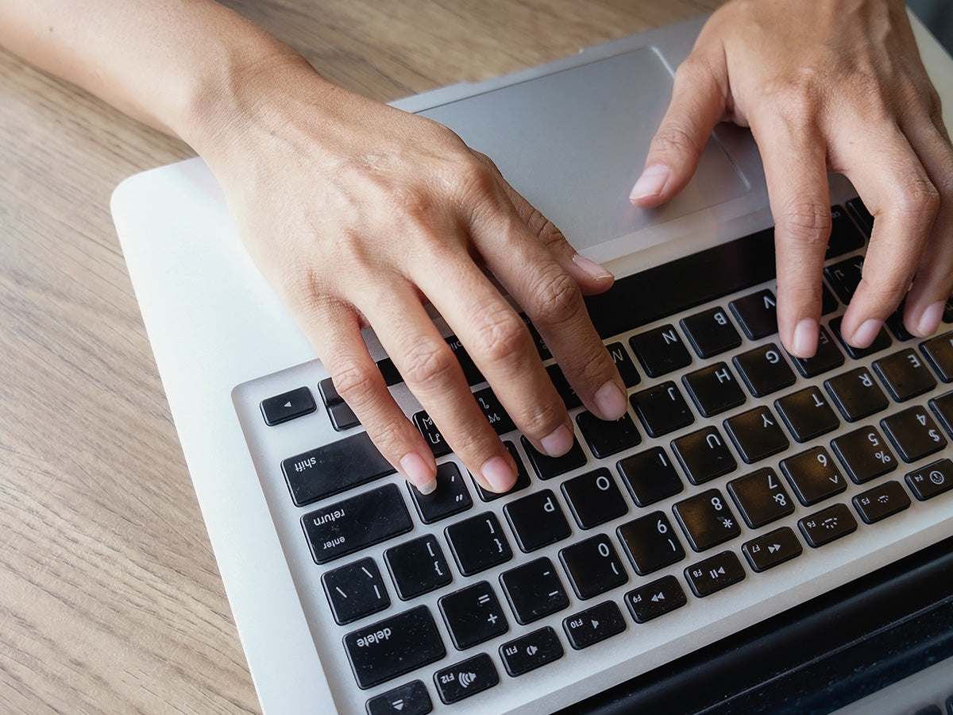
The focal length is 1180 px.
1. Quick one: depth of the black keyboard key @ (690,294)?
Maybe 41 cm.
